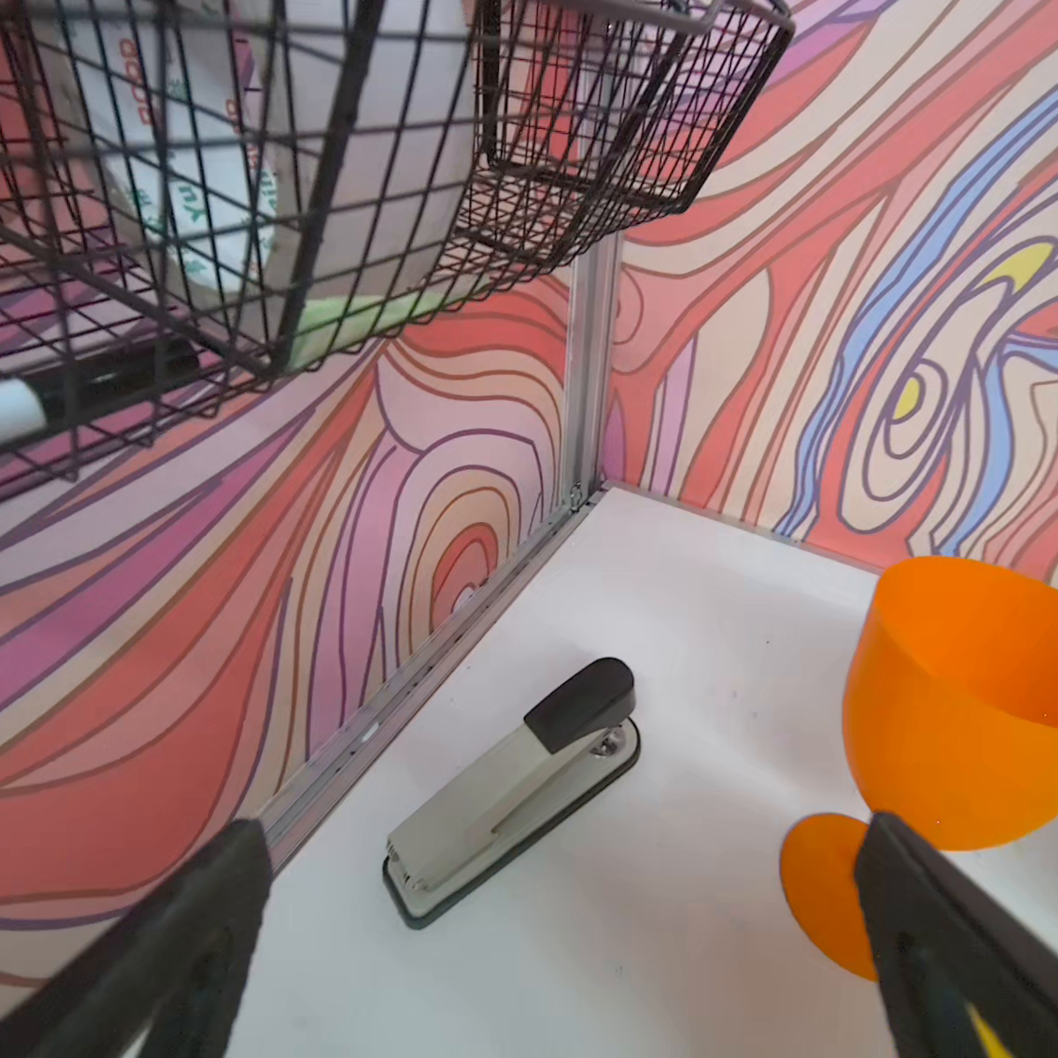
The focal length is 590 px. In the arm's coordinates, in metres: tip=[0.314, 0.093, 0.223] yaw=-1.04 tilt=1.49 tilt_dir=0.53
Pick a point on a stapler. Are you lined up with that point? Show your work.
Stapler: pixel (573, 747)
Where the gripper would land, going straight down: below the image
Gap right in the image ≈ 0.025 m
Gap up in the image ≈ 0.152 m
Image right, in the arm's axes = (cos(yaw), sin(yaw)) = (cos(-1.04), sin(-1.04)) = (0.506, -0.862)
Image up, in the arm's axes = (-sin(yaw), cos(yaw)) = (0.862, 0.506)
Move = gap right * image right + gap up * image up = 0.025 * (0.506, -0.862) + 0.152 * (0.862, 0.506) = (0.144, 0.055) m
New position = tip + move = (0.314, 0.093) + (0.144, 0.055) = (0.458, 0.148) m
Length of the move = sqrt(0.144^2 + 0.055^2) = 0.154 m
Lined up (within 0.02 m)? 0.154 >= 0.02, so no
